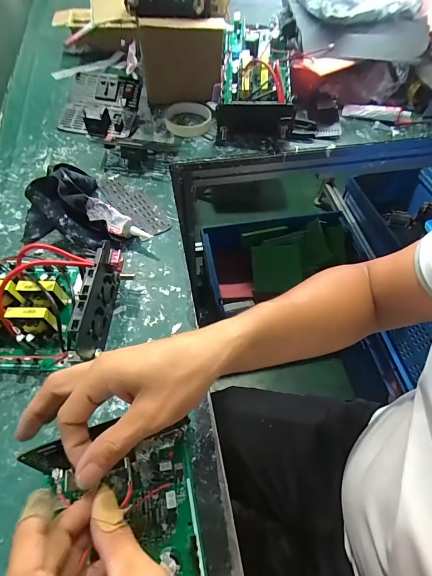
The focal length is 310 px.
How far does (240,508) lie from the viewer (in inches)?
19.75

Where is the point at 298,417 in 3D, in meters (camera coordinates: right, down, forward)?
(0.123, 0.193, 0.470)

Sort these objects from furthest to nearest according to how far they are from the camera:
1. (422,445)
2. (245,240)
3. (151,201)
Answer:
1. (245,240)
2. (151,201)
3. (422,445)

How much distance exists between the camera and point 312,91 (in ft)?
2.108

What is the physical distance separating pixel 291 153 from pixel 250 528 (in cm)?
61.9

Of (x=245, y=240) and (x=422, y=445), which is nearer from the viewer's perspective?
(x=422, y=445)

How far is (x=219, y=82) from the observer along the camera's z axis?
1.988ft

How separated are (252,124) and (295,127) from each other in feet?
0.295

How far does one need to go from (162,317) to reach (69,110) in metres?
0.461

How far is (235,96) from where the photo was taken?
559mm

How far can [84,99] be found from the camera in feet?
1.924

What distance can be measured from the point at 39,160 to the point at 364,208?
3.864 feet

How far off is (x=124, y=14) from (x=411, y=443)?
0.717 meters

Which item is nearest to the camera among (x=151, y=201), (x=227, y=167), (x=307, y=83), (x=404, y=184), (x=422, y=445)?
(x=422, y=445)

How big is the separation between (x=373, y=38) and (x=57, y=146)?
61.3 cm

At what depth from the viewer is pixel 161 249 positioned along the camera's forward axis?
1.417 ft

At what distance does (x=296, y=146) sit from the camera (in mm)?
564

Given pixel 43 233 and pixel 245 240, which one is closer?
pixel 43 233

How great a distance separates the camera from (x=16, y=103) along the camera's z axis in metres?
0.598

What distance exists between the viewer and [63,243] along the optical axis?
43.2 centimetres

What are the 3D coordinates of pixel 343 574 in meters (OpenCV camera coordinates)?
(0.152, 0.339, 0.374)

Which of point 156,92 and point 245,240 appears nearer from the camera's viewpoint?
point 156,92

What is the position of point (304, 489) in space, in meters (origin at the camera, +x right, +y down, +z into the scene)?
(0.123, 0.279, 0.435)
